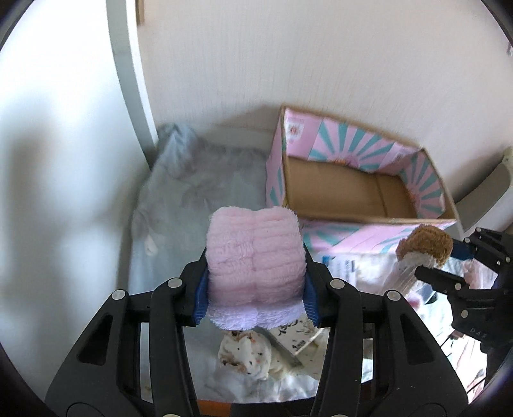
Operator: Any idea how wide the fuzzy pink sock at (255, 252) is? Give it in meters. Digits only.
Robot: 0.049
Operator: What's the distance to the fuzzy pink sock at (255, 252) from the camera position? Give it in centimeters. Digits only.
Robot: 9.8
